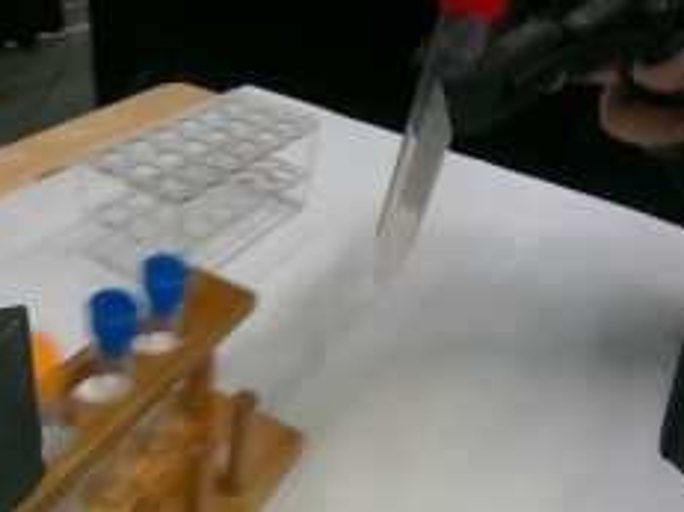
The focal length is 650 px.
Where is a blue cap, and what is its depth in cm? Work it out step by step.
Location: (114, 303)
Edges: (114, 288), (114, 356)
Apparent size = 356 − 288 = 68 px
Actual size ≈ 2.2 cm
Distance from the camera = focal length × actual size ÷ apparent size = 650 × 2.2 ÷ 68 = 21.0 cm
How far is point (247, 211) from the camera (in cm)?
44.2
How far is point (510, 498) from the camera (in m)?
0.309
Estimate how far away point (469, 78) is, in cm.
21.3
